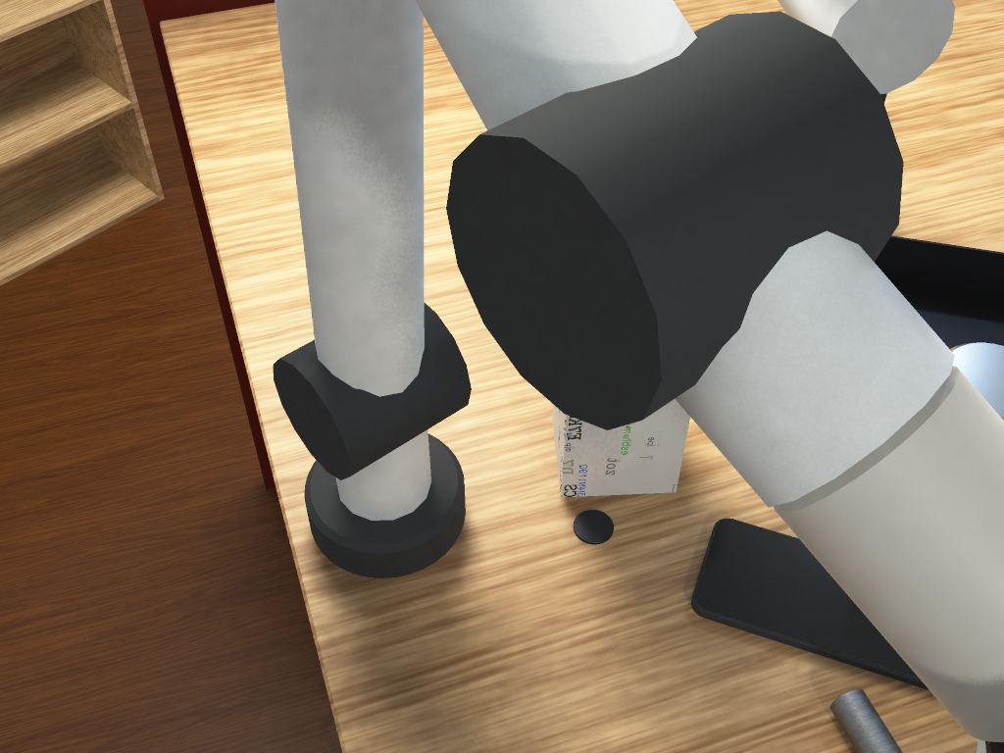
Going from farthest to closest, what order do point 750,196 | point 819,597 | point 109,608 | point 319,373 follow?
point 109,608 → point 819,597 → point 319,373 → point 750,196

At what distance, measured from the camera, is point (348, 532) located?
2.236 feet

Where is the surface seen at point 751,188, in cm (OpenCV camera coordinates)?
(5.4, -4.1, 24.7)

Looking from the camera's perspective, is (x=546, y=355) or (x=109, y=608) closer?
(x=546, y=355)

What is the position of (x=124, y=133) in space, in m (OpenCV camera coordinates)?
(-0.707, -0.454, 2.123)

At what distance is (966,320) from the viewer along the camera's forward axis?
851 millimetres

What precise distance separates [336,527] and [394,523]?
3.5 cm

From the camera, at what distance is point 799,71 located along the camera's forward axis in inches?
10.31

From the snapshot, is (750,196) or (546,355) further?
(546,355)

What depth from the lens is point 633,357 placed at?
0.250 meters

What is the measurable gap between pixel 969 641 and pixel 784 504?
0.167 ft

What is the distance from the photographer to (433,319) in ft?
2.049

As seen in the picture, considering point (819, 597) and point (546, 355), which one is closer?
point (546, 355)

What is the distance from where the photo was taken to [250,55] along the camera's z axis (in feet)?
3.611

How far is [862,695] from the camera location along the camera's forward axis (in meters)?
0.627

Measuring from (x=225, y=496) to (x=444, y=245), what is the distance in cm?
92.0

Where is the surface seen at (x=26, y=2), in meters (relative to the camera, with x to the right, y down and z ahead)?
(-0.770, -0.606, 1.840)

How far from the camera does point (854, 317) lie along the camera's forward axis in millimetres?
255

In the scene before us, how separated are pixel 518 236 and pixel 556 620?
1.491 ft

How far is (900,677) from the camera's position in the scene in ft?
2.132

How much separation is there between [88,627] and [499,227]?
1454mm

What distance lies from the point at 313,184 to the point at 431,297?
14.88 inches

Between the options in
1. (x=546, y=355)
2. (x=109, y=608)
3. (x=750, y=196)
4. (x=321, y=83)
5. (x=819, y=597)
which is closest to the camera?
(x=750, y=196)
